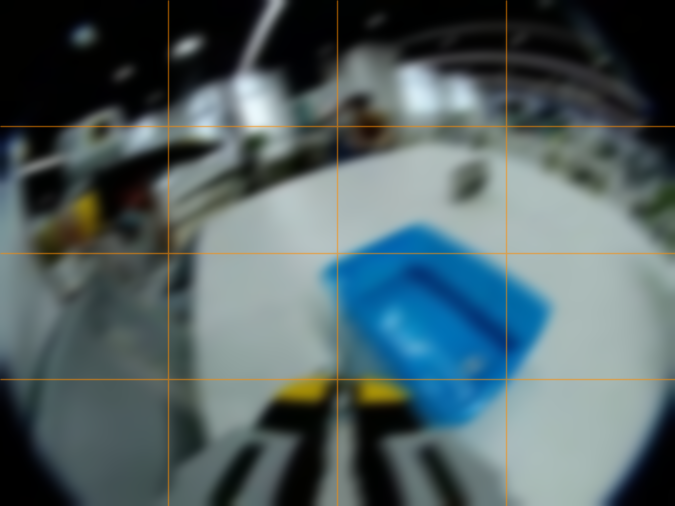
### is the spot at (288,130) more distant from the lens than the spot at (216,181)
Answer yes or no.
yes

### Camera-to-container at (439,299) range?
0.21 m

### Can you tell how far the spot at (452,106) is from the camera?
4.06 m

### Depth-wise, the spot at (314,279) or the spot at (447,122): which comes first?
the spot at (314,279)

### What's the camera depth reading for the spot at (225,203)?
3.27 m

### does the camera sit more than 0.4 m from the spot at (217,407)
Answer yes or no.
no

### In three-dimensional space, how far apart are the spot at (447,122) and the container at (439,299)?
2.81 m

